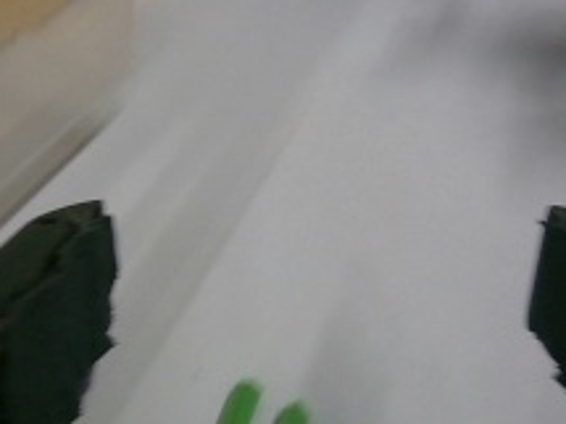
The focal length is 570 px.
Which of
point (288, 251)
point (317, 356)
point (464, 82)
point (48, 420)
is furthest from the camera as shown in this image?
point (464, 82)

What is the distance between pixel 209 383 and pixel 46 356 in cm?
8.6

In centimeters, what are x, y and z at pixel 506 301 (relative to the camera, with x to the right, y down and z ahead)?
(7.5, 3.0, 19.2)

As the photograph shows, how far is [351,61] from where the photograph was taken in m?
0.286

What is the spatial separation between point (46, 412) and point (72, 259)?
0.021 meters

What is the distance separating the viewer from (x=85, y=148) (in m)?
0.210

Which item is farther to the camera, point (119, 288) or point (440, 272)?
point (440, 272)

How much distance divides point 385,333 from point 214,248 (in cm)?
6.0

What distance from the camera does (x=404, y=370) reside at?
0.167m

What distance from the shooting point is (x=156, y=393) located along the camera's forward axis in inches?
5.85

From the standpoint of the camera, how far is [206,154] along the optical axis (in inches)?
8.63

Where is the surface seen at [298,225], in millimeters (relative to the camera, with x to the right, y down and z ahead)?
(5, 5, 201)

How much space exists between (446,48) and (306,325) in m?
0.202

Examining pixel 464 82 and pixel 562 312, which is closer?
pixel 562 312

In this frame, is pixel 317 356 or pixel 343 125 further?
pixel 343 125

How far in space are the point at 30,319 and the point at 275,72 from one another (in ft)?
0.708

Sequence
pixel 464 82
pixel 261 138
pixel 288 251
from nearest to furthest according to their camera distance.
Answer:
pixel 288 251
pixel 261 138
pixel 464 82

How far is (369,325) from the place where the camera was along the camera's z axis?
6.93 inches

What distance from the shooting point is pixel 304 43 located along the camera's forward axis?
29.1 centimetres

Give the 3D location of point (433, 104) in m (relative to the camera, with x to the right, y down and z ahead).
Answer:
(0.070, -0.051, 0.271)

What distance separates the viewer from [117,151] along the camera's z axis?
211 millimetres

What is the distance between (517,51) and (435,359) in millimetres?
220

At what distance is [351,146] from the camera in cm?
23.8
